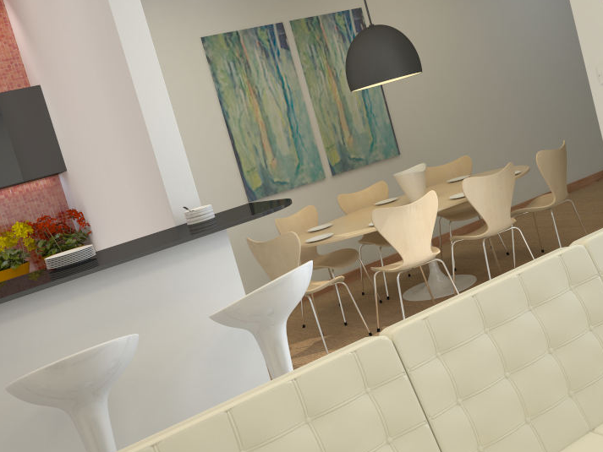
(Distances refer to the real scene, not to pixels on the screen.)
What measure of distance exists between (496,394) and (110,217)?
3450mm

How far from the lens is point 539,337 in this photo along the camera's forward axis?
7.11 ft

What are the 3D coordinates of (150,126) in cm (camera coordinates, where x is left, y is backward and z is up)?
(76, -379, 50)

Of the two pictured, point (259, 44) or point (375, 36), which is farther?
point (259, 44)

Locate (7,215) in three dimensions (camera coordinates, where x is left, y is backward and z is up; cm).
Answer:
(223, -581, 9)

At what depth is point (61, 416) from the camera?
297cm

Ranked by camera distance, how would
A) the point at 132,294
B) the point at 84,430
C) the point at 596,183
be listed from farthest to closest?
1. the point at 596,183
2. the point at 132,294
3. the point at 84,430

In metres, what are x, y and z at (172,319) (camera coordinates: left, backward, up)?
(0.53, -3.17, -0.39)

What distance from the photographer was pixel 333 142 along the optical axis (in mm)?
7121

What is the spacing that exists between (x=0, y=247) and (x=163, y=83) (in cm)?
237

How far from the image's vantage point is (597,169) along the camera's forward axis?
347 inches

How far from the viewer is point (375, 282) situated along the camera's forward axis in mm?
5269

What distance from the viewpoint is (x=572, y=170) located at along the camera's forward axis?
28.3 feet

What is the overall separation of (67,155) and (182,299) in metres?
2.75

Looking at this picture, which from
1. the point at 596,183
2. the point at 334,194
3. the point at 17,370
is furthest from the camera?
the point at 596,183

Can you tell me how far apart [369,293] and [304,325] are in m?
0.79

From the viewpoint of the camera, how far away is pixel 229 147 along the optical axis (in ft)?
21.8

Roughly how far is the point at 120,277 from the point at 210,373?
22.3 inches

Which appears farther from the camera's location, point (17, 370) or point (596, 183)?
point (596, 183)

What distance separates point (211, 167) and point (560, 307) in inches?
184

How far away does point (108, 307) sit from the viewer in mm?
3054

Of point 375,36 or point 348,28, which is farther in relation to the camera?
point 348,28

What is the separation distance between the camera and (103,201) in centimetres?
499
